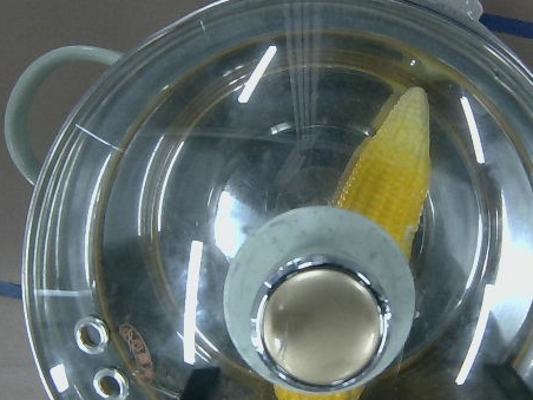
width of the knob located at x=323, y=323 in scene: 3.9 cm
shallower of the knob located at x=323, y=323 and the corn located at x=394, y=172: the knob
